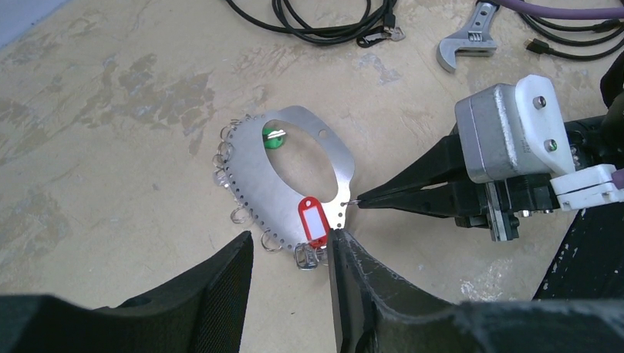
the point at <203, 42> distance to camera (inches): 17
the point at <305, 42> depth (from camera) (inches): 17
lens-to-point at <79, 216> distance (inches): 14
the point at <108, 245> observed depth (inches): 13
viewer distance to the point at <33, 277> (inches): 13
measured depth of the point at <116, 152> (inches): 15
